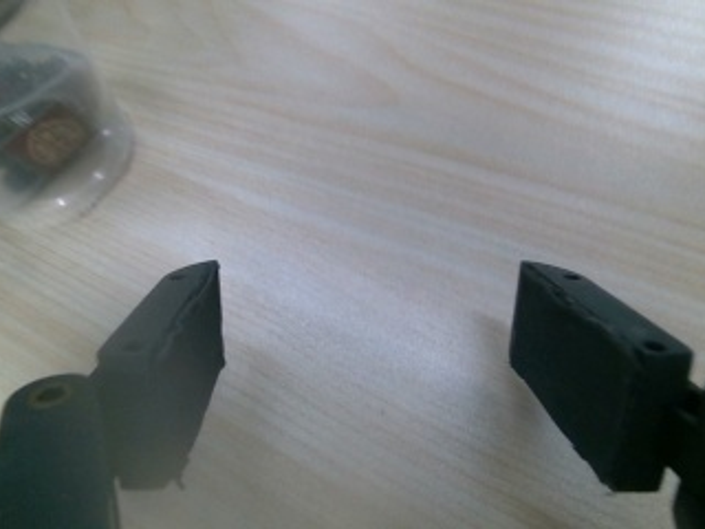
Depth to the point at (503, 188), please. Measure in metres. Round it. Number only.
0.14
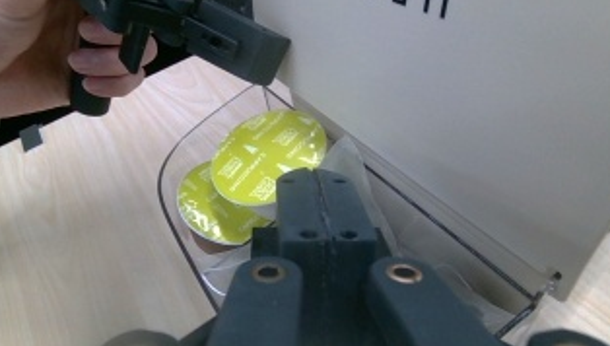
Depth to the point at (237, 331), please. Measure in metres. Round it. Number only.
0.06
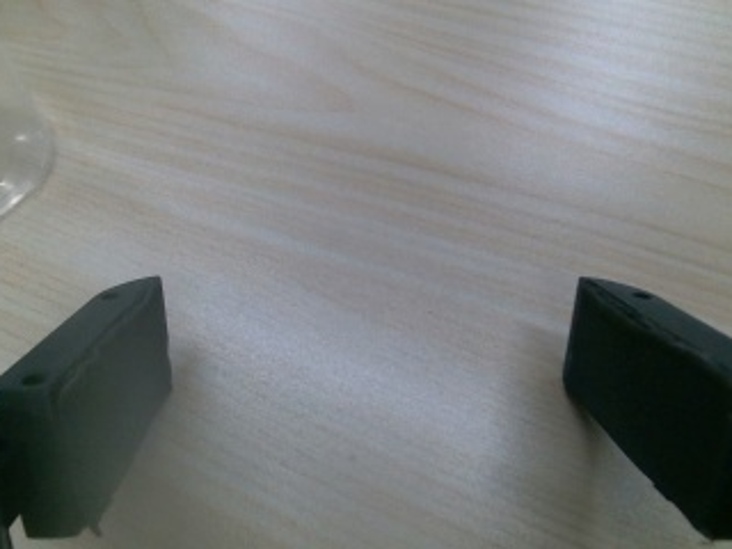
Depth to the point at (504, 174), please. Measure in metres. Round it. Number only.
0.13
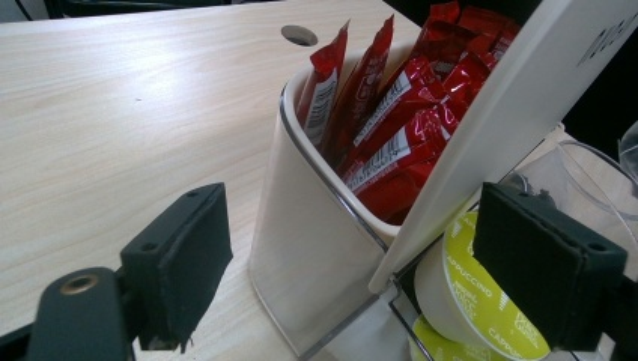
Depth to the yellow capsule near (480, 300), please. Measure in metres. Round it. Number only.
0.11
